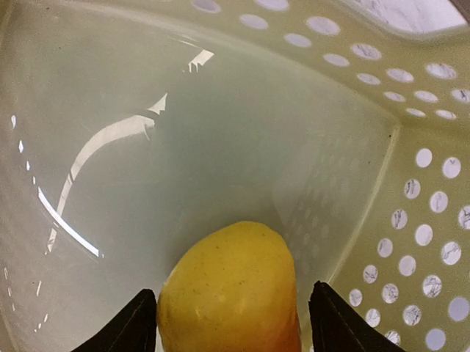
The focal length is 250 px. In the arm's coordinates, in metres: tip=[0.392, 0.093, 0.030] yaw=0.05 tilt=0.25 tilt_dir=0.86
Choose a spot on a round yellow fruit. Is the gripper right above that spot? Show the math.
Round yellow fruit: pixel (228, 298)
Going straight down, the gripper lands at: (231, 302)
Error right in the image ≈ -0.004 m
Error up in the image ≈ 0.018 m
Image right, in the arm's axes = (cos(yaw), sin(yaw)) = (cos(0.05), sin(0.05)) = (0.999, 0.050)
Image up, in the arm's axes = (-sin(yaw), cos(yaw)) = (-0.050, 0.999)
Move = error right × image right + error up × image up = -0.004 × (0.999, 0.050) + 0.018 × (-0.050, 0.999) = (-0.005, 0.018) m
Target = tip + move = (0.392, 0.093) + (-0.005, 0.018) = (0.387, 0.111) m
Length of the move = √((-0.005)² + 0.018²) = 0.019 m
Lined up (within 0.02 m)? 0.019 < 0.02, so yes
